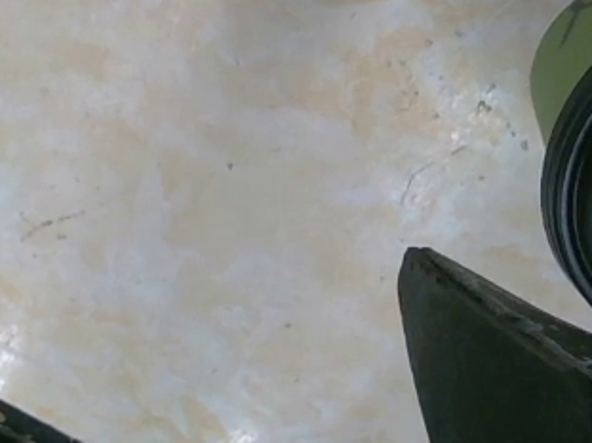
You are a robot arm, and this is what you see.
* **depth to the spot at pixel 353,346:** 0.34 meters
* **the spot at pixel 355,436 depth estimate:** 0.36 meters
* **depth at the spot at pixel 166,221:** 0.33 meters
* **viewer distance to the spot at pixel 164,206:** 0.32 meters
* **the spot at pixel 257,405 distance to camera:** 0.36 meters
